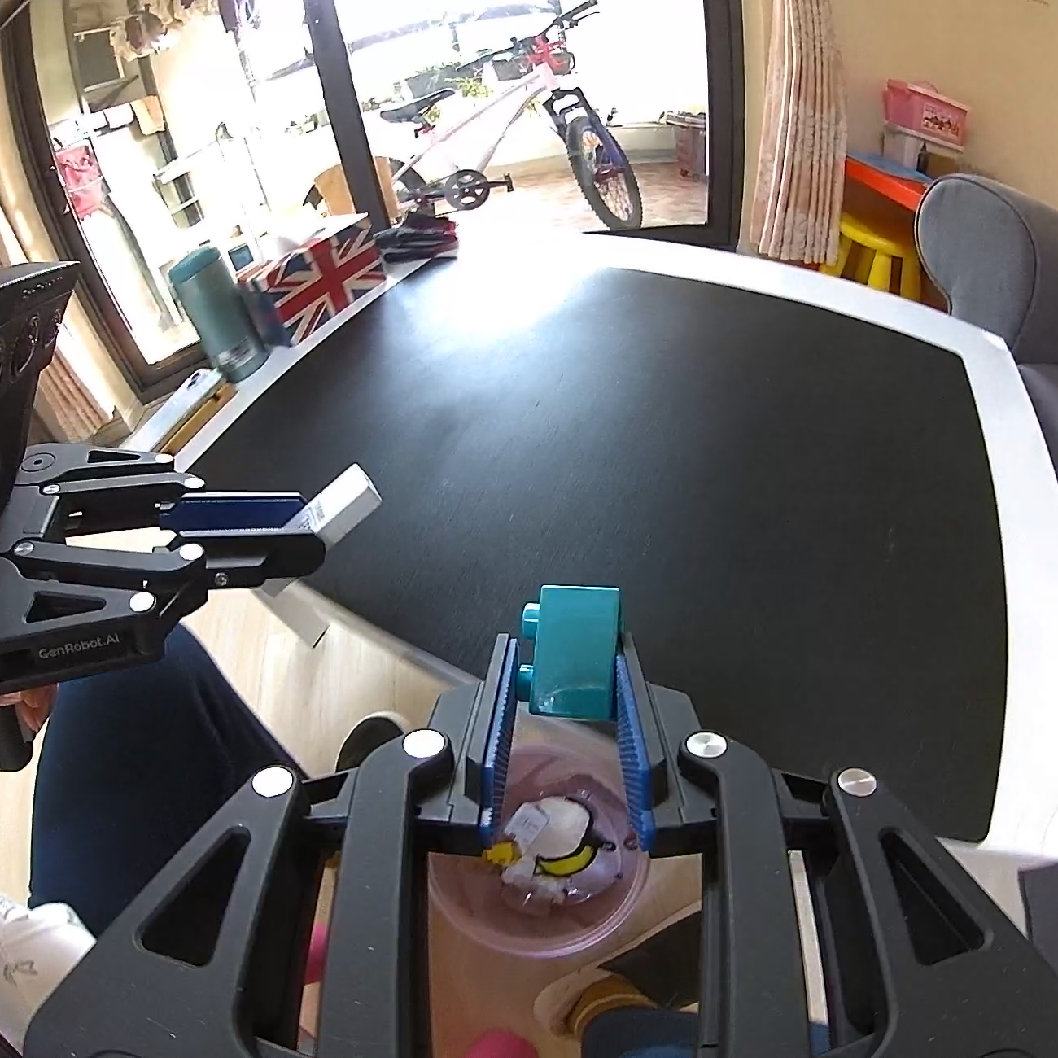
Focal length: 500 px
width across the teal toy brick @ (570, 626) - 19 millimeters
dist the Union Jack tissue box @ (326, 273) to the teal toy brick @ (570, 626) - 553 millimeters
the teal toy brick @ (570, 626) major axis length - 31 millimeters
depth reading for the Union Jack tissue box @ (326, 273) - 480 millimeters
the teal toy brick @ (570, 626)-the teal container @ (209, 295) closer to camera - the teal toy brick
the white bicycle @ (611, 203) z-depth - 1470 millimeters
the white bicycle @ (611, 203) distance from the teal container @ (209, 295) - 1499 millimeters
